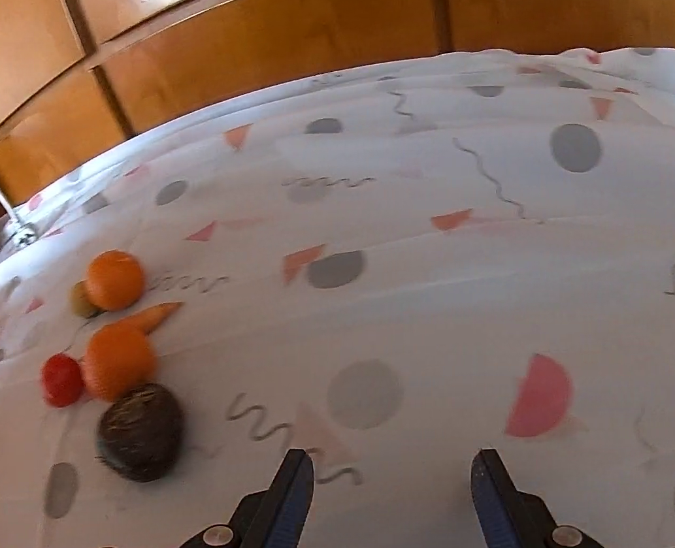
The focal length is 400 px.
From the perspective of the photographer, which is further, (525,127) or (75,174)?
(75,174)

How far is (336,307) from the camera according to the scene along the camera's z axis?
183mm

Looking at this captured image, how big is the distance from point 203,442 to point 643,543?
0.170 meters

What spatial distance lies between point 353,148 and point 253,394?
19.8 cm

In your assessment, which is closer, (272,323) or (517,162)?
(272,323)

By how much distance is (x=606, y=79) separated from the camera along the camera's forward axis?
11.65 inches

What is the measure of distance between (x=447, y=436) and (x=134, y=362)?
140mm

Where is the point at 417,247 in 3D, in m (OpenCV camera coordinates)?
(0.040, -0.014, 0.201)

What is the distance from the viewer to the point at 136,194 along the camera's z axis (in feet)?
1.100

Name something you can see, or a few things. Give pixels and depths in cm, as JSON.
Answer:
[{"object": "green-yellow fruit", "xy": [83, 299], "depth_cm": 23.0}, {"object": "red tomato", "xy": [62, 379], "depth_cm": 17.9}, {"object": "small carrot", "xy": [155, 317], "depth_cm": 21.0}, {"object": "patterned cloth", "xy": [531, 288], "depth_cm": 16.4}, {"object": "dark round fruit", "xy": [140, 441], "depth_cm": 13.5}]

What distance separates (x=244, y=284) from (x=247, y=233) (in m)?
0.049

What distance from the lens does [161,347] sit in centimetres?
19.8

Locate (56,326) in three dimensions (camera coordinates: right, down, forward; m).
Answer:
(-0.212, 0.027, 0.246)

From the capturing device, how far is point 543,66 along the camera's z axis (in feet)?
1.124

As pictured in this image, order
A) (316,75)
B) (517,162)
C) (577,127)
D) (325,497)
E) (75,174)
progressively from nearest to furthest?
(325,497) → (577,127) → (517,162) → (316,75) → (75,174)

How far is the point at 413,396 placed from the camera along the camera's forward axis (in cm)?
14.2

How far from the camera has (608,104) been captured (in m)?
0.265

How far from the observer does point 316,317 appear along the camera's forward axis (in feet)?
0.599
